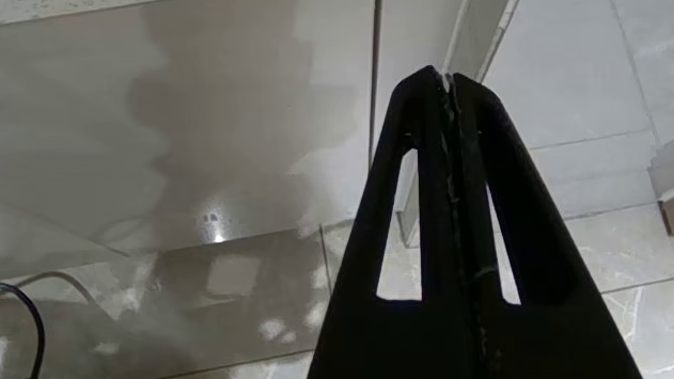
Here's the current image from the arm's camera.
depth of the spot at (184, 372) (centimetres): 105.7
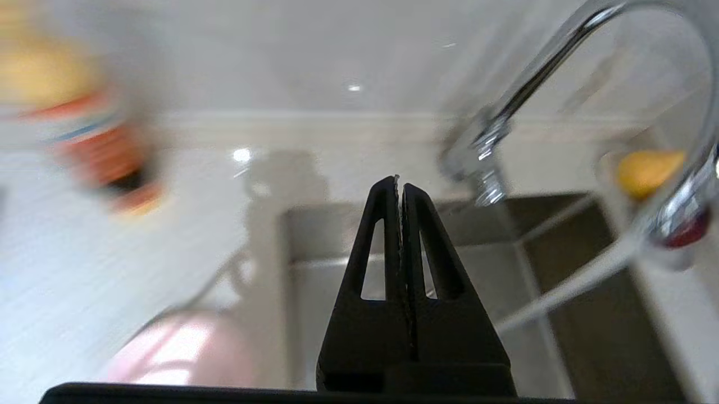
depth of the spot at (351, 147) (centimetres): 50.3
